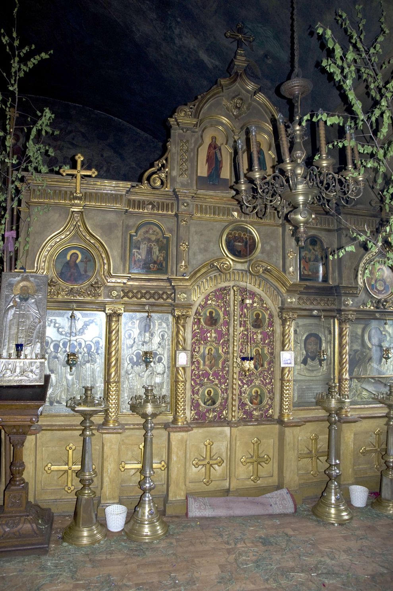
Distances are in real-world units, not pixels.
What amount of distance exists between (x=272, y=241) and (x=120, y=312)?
233 cm

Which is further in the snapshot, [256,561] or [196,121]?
[196,121]

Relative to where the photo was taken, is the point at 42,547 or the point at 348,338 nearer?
the point at 42,547

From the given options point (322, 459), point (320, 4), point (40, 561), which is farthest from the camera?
point (322, 459)

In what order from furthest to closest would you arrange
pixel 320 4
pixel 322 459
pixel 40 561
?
pixel 322 459 > pixel 320 4 > pixel 40 561

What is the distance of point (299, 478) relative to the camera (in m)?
6.11

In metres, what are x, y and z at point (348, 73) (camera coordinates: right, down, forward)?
(1.23, -1.79, 3.56)

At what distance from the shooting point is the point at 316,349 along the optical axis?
6.43 meters

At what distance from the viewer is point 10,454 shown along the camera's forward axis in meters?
5.18

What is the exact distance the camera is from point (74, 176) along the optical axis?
551cm

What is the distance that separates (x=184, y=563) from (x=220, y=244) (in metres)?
3.74

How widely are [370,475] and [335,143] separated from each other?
4.80 m

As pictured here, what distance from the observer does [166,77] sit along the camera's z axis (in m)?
7.14

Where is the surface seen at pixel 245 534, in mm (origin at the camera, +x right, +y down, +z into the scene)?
(554, 2713, 5008)

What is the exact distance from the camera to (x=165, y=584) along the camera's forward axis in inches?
159

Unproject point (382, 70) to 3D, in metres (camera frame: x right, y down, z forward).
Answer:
(2.36, -2.85, 5.61)

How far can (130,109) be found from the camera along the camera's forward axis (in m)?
8.41

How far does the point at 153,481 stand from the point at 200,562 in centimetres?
141

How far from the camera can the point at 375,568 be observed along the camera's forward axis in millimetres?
4348

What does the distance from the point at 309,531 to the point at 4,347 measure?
409 cm

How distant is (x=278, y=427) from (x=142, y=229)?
10.7ft

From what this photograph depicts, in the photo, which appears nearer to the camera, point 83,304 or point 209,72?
point 83,304

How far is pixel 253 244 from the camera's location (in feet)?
20.1
